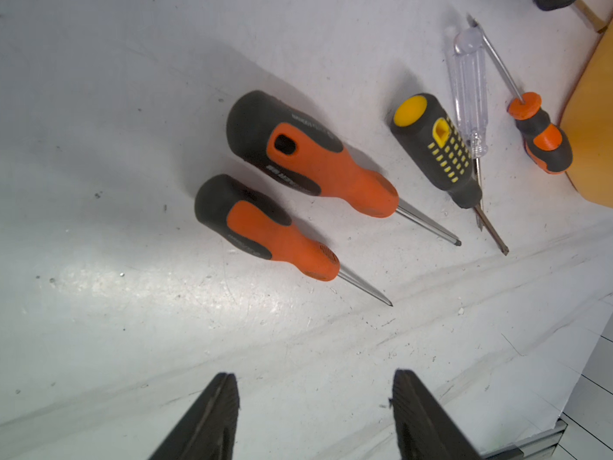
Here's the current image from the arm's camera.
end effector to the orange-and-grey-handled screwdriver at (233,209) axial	4.3 cm
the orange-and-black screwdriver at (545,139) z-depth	21.9 cm
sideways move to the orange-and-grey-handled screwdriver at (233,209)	2.9 cm to the left
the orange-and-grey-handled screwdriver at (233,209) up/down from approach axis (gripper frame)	3.8 cm up
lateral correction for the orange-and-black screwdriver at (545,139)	17.8 cm to the right
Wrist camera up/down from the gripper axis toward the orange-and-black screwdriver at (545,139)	up
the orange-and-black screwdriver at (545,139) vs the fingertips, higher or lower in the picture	higher
